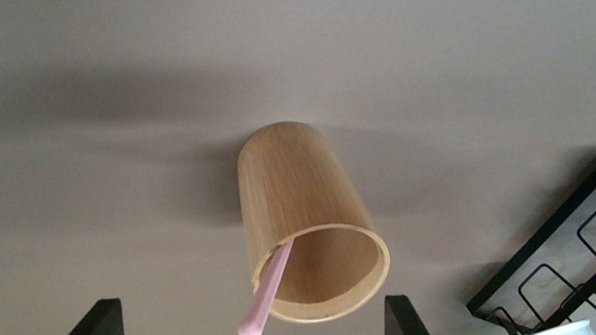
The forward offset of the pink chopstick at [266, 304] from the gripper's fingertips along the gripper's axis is 27 mm.
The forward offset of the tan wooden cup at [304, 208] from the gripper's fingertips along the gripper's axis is 99 mm.
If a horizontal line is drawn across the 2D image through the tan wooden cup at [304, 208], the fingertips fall below it.
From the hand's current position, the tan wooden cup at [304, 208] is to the right.
